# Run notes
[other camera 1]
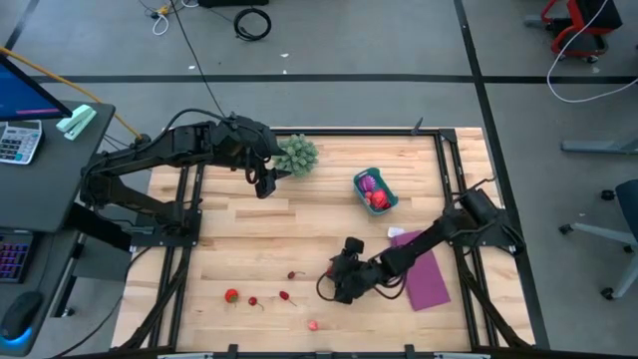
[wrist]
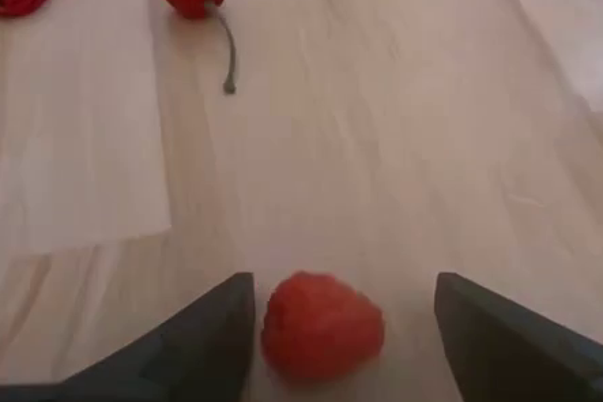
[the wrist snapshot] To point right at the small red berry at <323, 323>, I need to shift 0.007 m to the left and 0.002 m down.
